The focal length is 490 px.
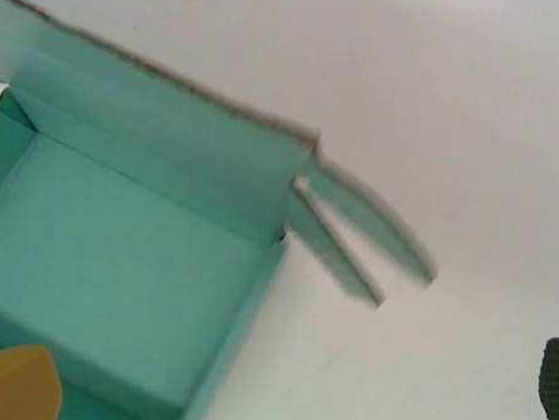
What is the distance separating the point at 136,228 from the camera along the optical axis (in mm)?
243

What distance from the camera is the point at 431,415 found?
0.763ft

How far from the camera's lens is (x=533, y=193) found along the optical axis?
247 mm

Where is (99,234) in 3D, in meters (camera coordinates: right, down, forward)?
(-0.088, 0.012, 0.242)

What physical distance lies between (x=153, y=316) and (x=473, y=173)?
176mm

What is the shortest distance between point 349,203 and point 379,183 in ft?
0.062

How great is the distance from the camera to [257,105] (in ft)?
0.826

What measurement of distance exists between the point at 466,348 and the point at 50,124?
0.228 meters

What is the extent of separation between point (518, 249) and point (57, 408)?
0.221 meters

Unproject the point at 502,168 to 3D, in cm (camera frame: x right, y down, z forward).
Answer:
(11.7, -2.2, 24.8)

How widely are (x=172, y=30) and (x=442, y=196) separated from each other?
167mm

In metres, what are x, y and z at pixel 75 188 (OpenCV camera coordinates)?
(-0.101, -0.011, 0.245)

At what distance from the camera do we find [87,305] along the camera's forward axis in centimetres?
23.8

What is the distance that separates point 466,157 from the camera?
249 mm

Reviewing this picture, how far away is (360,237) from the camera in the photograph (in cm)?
24.4

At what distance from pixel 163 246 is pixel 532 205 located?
19.0 cm

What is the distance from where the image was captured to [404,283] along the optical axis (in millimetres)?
241

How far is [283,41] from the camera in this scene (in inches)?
10.08
